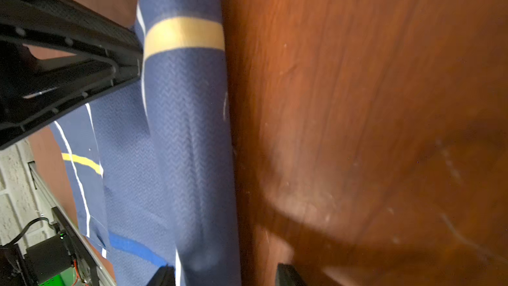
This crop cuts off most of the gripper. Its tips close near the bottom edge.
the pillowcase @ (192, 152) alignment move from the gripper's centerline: left 0.014 m, up 0.053 m
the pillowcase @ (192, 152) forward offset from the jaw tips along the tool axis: 0.009 m
